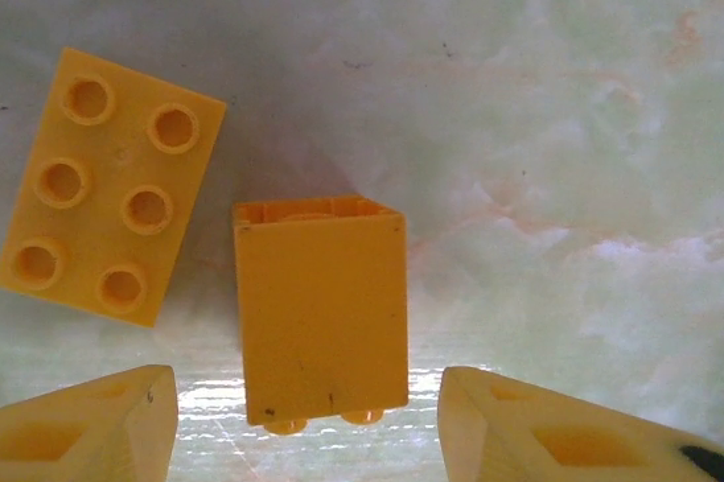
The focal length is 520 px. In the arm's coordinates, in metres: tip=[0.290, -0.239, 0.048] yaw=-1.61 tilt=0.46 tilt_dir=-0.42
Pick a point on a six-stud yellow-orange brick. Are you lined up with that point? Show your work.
Six-stud yellow-orange brick: at (110, 205)
Where the gripper would land: (306, 358)
Error right in the image ≈ -0.036 m
Error up in the image ≈ 0.027 m
Image right, in the arm's axes = (cos(yaw), sin(yaw)) = (cos(-1.61), sin(-1.61)) = (-0.039, -0.999)
Image up, in the arm's axes = (-sin(yaw), cos(yaw)) = (0.999, -0.039)
Move = error right × image right + error up × image up = -0.036 × (-0.039, -0.999) + 0.027 × (0.999, -0.039) = (0.028, 0.035) m
Target = tip + move = (0.290, -0.239) + (0.028, 0.035) = (0.318, -0.204) m
Distance to move = √(0.028² + 0.035²) = 0.045 m
Lined up (within 0.02 m)? 0.045 ≥ 0.02, so no
